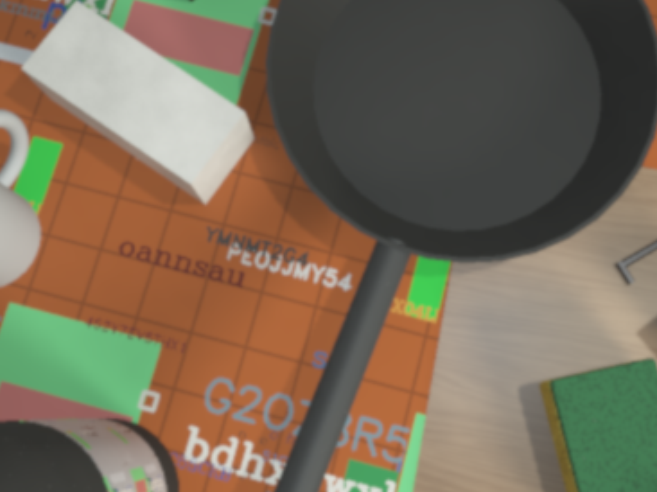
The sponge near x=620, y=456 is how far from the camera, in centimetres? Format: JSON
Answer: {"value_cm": 50.7}
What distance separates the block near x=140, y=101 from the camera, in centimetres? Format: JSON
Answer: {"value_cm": 53.4}
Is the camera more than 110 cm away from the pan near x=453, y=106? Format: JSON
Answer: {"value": false}
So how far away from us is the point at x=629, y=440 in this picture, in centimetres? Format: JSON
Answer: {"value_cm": 50.8}
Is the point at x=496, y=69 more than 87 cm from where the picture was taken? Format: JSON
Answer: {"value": false}
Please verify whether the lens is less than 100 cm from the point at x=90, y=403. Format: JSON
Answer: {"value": true}
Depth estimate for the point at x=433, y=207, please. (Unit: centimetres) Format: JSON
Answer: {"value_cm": 56.8}
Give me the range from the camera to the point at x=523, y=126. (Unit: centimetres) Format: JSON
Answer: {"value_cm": 57.6}
